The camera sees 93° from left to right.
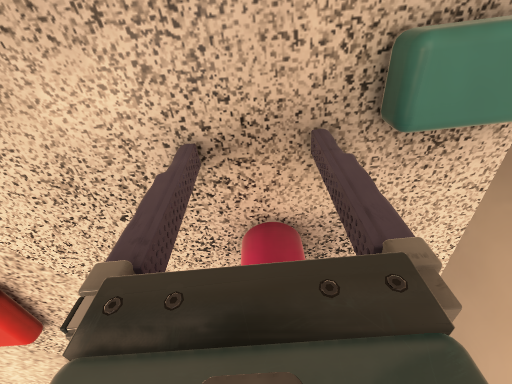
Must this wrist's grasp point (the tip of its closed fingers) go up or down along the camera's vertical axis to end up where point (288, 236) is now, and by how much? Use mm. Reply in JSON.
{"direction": "down", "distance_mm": 66}

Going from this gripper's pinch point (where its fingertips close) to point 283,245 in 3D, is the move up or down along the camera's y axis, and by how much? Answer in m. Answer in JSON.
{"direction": "down", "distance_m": 0.071}

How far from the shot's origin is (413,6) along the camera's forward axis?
0.125 m

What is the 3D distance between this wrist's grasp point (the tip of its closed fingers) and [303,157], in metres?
0.037

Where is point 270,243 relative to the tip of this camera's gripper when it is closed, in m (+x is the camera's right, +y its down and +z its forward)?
(0.012, 0.069, 0.021)

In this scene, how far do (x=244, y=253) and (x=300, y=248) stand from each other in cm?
4.5

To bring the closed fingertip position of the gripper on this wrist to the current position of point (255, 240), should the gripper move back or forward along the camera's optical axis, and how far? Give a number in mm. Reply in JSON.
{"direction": "forward", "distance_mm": 29}

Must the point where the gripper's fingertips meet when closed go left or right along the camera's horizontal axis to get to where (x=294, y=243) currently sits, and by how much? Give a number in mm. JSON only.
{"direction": "right", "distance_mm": 32}

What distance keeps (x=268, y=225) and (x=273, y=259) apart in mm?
35

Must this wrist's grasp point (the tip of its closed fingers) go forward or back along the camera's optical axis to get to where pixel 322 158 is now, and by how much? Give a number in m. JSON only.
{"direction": "back", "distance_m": 0.033}

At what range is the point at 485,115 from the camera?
5.02 inches

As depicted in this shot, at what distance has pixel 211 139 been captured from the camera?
0.544 ft

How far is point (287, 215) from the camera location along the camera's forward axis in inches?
8.11

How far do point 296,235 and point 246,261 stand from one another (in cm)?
4.9

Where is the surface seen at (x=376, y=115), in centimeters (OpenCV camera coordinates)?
(7.8, -4.9, 15.7)

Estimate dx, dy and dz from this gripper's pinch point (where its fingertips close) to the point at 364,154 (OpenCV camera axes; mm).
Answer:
(79, 3, 8)

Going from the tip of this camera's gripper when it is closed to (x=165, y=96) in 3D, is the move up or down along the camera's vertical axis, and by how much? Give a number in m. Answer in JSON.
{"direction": "up", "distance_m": 0.029}

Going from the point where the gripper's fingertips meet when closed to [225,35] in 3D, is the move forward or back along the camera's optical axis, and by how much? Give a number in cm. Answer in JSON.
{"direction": "back", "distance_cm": 3.4}

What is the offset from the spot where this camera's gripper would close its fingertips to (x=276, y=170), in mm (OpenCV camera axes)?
(17, 14, 15)

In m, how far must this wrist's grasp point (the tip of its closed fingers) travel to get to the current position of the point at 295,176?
0.040
